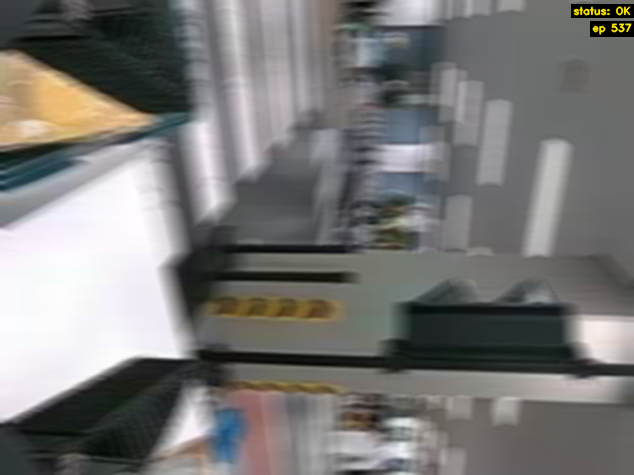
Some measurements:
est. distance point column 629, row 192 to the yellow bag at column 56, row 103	10.7 feet.
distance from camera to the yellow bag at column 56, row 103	0.8 feet.
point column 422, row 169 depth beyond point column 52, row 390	42.2 feet.
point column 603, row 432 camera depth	9.5 feet.
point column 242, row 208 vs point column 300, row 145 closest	Point column 242, row 208.
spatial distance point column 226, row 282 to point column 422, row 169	37.6 feet.
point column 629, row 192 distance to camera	8.7 feet.
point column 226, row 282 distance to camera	9.5 feet.
